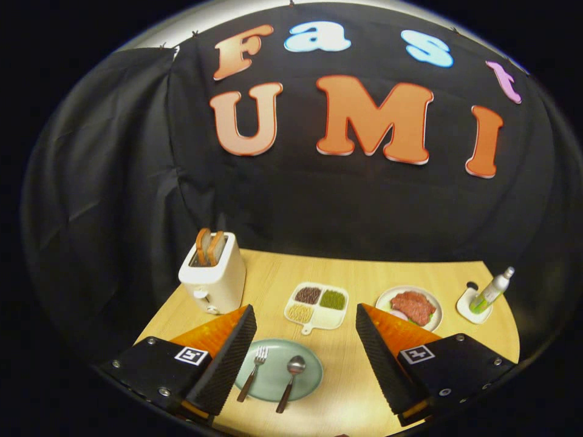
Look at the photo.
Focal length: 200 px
Work out how far point [343, 136] is from the camera's viewpoint. I'd say 540 mm.
which one is more distant point [447, 286] or point [197, 98] Point [197, 98] sits farther back.
What's the depth of point [259, 311] in this frame? 480 mm from the camera.
From this vantage point, how far off is point [440, 298]? 429 mm, roughly.
